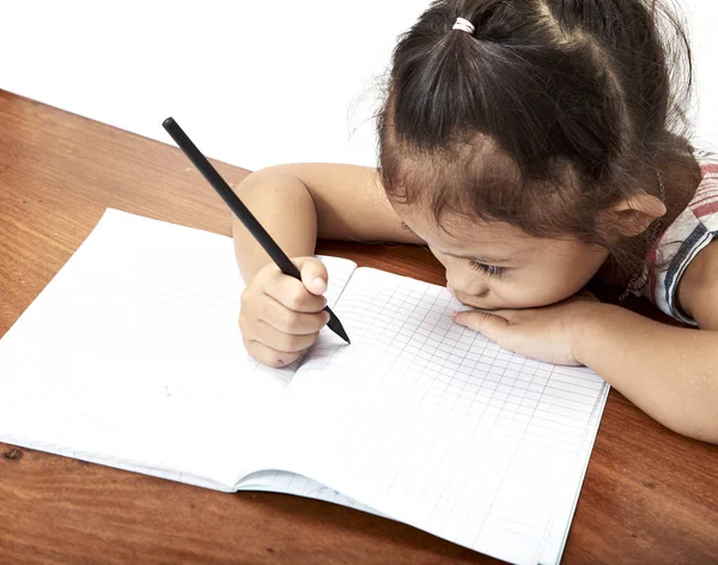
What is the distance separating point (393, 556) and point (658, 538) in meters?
0.18

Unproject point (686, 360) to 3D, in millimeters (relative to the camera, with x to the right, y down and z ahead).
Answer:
(245, 59, 787)

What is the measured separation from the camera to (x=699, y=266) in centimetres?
88

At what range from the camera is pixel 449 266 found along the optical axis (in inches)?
32.9

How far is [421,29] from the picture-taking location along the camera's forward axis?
0.77 m

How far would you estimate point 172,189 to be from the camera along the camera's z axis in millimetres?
1031

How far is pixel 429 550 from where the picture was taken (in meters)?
0.69

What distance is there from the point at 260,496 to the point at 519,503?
176 mm

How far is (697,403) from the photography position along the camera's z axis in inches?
30.3

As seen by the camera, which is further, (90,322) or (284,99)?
(284,99)

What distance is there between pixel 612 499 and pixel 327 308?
258 millimetres

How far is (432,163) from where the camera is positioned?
74 centimetres

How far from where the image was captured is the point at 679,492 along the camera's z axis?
0.74 meters

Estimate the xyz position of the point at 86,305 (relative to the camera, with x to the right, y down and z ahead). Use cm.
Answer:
(-22, 2, 85)

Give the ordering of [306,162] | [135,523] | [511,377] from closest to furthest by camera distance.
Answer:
[135,523] < [511,377] < [306,162]

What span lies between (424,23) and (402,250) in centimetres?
27

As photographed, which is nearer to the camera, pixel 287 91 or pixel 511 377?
pixel 511 377

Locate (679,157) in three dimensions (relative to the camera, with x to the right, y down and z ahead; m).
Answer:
(0.26, -0.10, 0.87)

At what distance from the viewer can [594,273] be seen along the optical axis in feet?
2.82

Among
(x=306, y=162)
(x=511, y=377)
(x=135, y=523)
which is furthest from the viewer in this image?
(x=306, y=162)

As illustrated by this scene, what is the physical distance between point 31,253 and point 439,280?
0.36 meters

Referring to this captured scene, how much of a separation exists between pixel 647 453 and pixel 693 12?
1.91 ft

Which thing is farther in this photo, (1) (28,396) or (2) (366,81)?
(2) (366,81)
